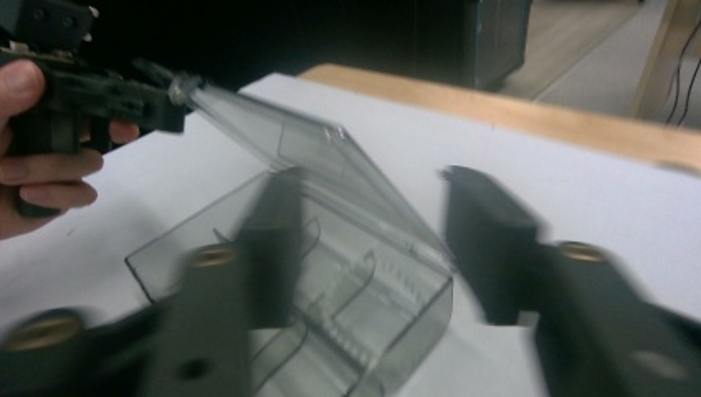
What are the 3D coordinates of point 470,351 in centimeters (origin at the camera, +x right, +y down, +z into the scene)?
(6.8, 8.6, 20.1)

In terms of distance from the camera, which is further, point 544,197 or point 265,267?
point 544,197

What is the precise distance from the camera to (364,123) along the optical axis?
42.6 centimetres

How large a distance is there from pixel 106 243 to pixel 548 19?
3.01 metres

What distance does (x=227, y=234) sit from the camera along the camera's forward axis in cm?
28.7

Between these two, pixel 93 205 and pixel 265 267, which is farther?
pixel 93 205

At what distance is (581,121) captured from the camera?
38.8 centimetres

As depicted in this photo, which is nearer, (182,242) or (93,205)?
(182,242)

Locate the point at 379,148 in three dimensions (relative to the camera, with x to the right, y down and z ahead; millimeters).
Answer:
(31, -53, 379)

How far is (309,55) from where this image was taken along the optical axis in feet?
3.34

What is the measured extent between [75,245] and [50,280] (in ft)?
0.13

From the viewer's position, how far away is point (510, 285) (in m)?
0.07

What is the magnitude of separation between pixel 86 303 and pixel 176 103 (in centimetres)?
18.6

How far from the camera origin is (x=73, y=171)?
0.831 ft

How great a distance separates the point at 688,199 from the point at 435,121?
0.732 ft

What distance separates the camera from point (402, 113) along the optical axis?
0.43 metres

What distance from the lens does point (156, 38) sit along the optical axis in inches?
29.52

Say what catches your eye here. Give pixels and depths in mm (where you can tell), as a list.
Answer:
- lid (290,138)
- box (331,298): 242 mm
